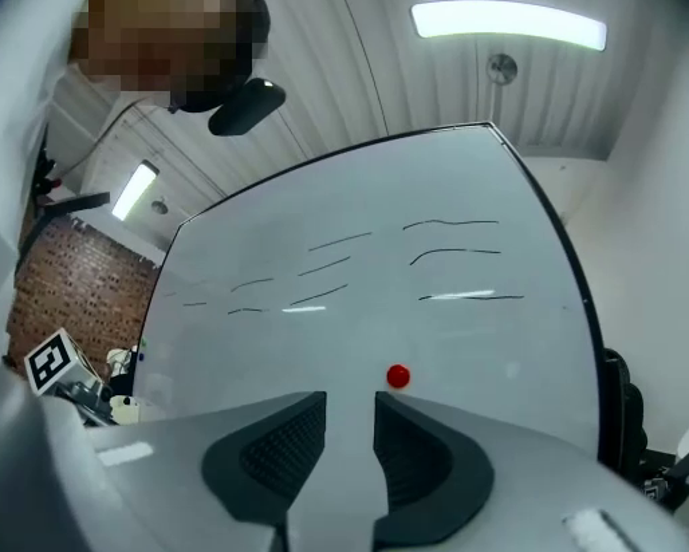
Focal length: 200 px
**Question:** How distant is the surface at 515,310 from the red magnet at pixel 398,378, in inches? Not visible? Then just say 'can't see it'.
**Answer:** 6.5 inches

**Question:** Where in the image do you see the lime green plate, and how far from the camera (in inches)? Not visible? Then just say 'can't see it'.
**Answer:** can't see it

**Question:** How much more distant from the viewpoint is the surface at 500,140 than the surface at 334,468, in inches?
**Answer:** 5.8 inches

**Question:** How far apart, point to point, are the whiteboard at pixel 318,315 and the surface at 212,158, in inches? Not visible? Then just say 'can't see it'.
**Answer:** 80.0 inches

